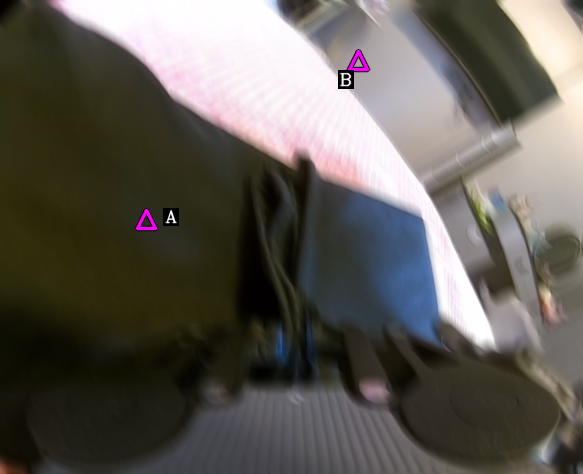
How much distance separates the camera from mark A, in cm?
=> 12.0
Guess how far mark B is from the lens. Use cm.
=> 151.7
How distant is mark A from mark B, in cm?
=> 197.2
